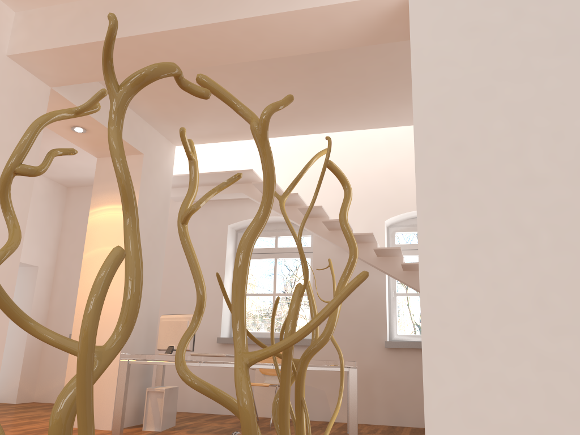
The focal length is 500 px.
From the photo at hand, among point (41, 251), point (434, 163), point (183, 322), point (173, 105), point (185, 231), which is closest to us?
point (434, 163)

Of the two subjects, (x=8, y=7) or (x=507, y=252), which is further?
(x=8, y=7)

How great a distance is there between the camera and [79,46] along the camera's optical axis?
381 centimetres

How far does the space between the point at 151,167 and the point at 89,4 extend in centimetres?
237

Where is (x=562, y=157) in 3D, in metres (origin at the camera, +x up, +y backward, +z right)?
(0.03, -0.28, 0.15)

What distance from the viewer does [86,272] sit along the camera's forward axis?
5626 millimetres

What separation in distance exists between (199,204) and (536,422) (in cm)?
47

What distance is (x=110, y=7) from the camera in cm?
381

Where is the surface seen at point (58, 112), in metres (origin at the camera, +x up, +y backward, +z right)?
(0.11, -0.54, -0.25)

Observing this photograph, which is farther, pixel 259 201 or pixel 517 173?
pixel 259 201

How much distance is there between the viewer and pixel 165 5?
3.67m

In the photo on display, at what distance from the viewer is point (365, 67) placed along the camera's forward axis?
4.68 meters

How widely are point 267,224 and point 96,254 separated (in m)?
2.75

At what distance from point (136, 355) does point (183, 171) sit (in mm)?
3750

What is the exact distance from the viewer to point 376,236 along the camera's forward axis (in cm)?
681

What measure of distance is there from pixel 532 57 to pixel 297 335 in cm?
32

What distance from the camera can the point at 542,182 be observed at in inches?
10.9

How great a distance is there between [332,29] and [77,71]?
2163mm

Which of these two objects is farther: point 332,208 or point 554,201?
point 332,208

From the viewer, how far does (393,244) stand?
7.05m

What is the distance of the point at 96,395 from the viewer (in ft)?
17.0

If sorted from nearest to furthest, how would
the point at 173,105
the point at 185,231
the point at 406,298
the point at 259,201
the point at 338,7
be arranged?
the point at 185,231 → the point at 338,7 → the point at 173,105 → the point at 259,201 → the point at 406,298

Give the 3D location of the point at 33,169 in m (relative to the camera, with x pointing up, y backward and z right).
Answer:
(0.05, -0.50, -0.26)
